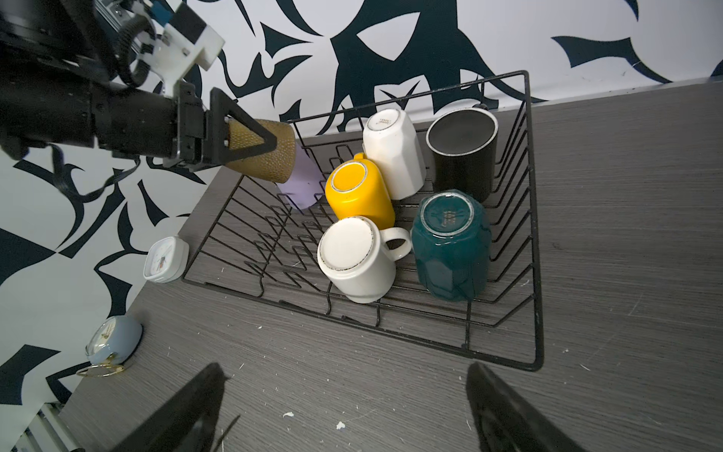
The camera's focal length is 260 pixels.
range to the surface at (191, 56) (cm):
25
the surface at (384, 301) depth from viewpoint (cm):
36
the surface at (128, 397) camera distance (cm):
43
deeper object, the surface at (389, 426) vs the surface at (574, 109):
surface at (574, 109)
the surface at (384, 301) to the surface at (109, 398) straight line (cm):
55
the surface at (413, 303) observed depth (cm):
35
